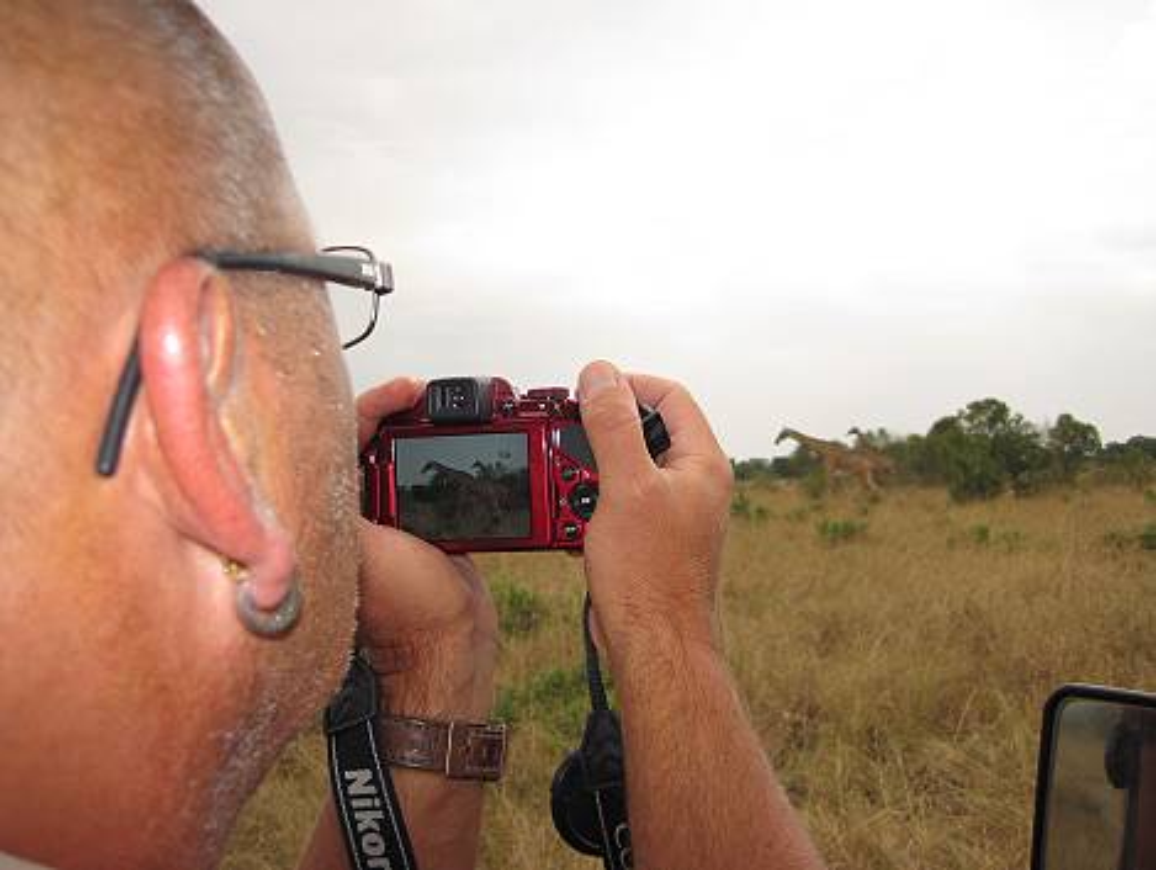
- what length is the red digital camera
a) 2.5in b) 5.1in c) 10.5in
- b
- 0.9in of clearance, enough for the camera lcd screen?
a) No b) Yes
- a
- Taking depth into account, what's the distance between the camera lcd screen seen at (464, 486) and the red digital camera seen at (489, 467)?
- 0.5in
